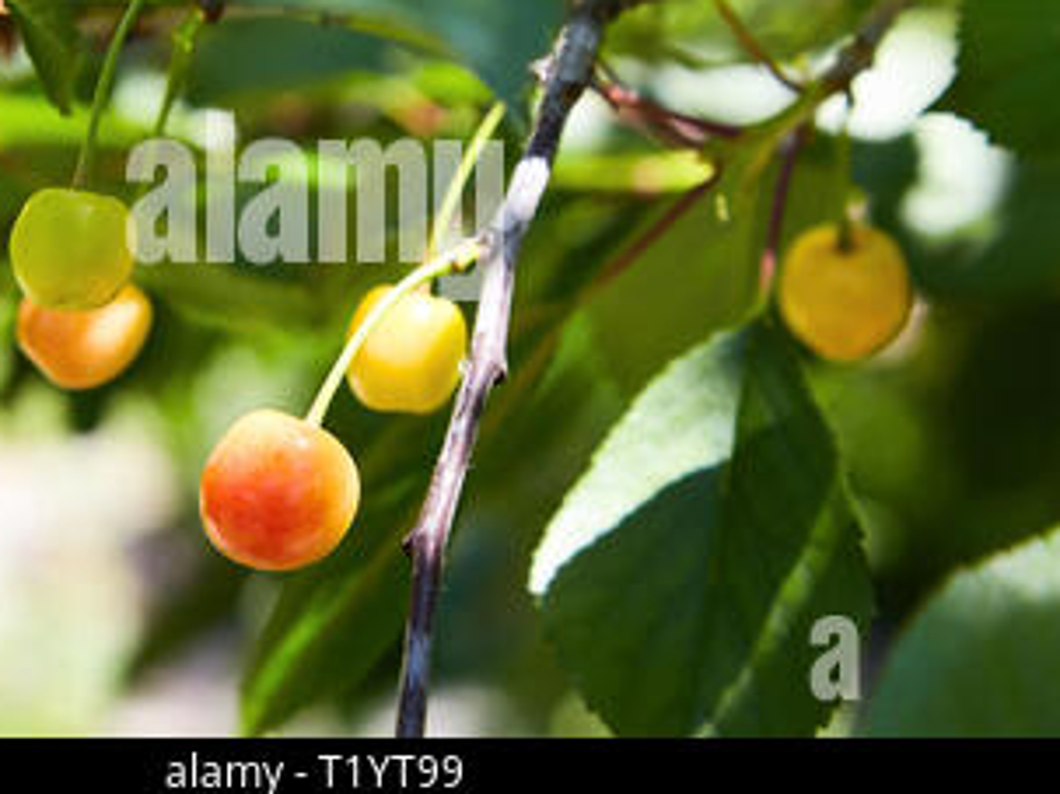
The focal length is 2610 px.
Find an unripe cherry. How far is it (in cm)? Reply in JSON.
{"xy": [85, 337], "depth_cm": 34.6}
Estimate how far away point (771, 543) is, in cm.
34.4
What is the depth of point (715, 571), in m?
0.341
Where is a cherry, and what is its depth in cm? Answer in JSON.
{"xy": [278, 491], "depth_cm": 28.8}
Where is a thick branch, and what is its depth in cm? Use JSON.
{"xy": [488, 344], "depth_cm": 25.8}
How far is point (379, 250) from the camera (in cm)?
41.7
